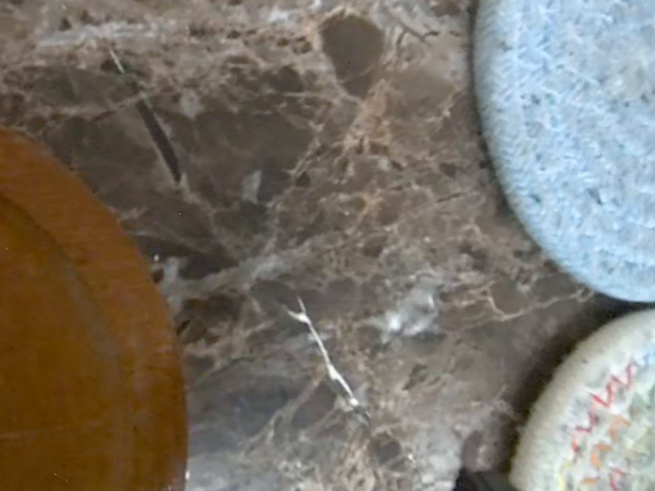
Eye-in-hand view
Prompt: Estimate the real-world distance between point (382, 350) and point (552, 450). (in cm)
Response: 4.5 cm

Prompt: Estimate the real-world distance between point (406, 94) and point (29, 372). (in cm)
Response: 9.8 cm

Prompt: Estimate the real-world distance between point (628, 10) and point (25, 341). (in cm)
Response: 16.3 cm

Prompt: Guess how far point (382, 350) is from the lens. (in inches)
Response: 5.9 in

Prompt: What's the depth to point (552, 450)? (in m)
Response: 0.167 m

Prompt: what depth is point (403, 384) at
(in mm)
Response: 153 mm

